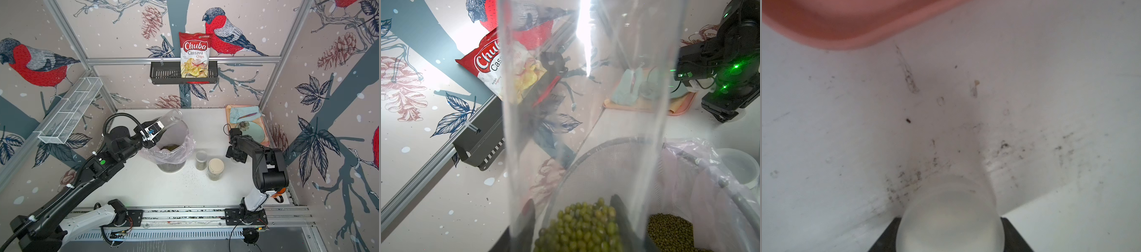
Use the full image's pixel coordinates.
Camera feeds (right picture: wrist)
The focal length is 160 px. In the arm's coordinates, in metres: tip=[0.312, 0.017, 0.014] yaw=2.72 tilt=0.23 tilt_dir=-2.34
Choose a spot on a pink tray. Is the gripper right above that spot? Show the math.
Pink tray: pixel (855, 34)
Going straight down, the gripper lands at: (949, 226)
Gap right in the picture ≈ -0.039 m
Gap up in the picture ≈ 0.092 m
Picture right, in the arm's axes = (cos(yaw), sin(yaw)) = (cos(2.72), sin(2.72)) = (-0.912, 0.409)
Picture up, in the arm's axes = (-sin(yaw), cos(yaw)) = (-0.409, -0.912)
Move = gap right × picture right + gap up × picture up = -0.039 × (-0.912, 0.409) + 0.092 × (-0.409, -0.912) = (-0.002, -0.100) m
Goal = tip + move = (0.312, 0.017) + (-0.002, -0.100) = (0.310, -0.083) m
Distance to move = √((-0.002)² + (-0.100)²) = 0.100 m
Lined up (within 0.02 m)? 0.100 ≥ 0.02, so no
